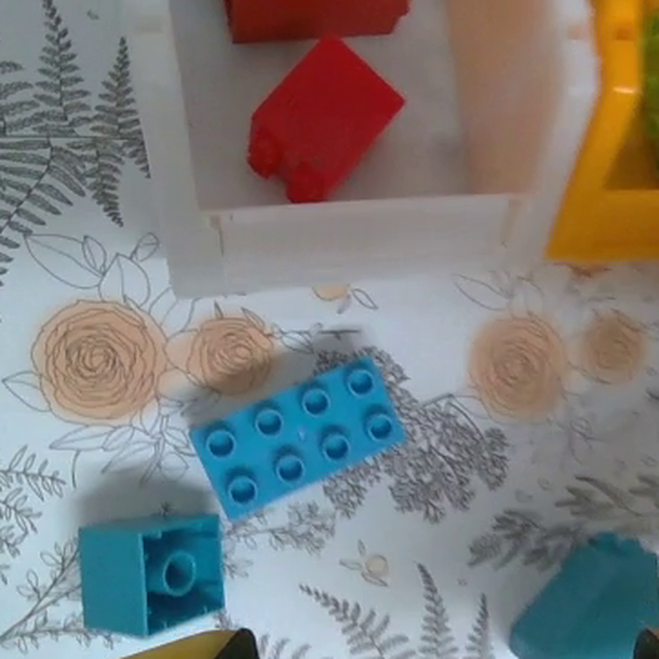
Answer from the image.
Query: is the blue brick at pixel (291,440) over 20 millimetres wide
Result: yes
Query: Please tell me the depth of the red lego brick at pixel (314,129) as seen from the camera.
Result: approx. 21.7 centimetres
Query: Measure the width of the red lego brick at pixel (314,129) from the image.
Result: approx. 3.2 centimetres
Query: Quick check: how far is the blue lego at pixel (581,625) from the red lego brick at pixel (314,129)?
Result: approx. 18.5 centimetres
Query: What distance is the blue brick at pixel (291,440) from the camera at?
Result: approx. 22.8 centimetres
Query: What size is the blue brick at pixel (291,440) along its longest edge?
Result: approx. 6.3 centimetres
